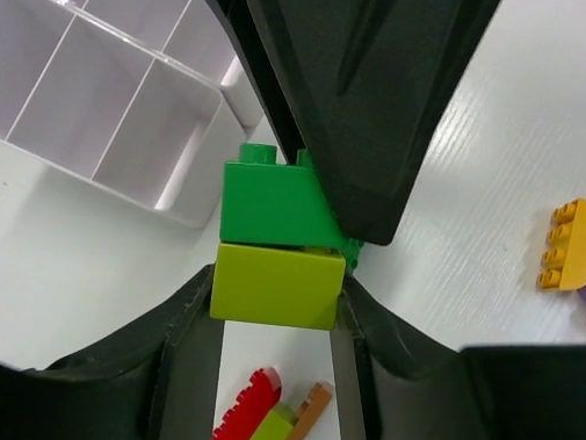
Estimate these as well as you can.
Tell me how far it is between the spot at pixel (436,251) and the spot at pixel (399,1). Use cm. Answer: 26.4
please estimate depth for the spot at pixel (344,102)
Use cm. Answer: 9.8
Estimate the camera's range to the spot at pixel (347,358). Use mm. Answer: 94
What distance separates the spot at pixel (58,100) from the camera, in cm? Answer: 30.6
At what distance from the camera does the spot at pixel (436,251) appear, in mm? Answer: 335
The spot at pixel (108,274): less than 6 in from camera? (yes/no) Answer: No
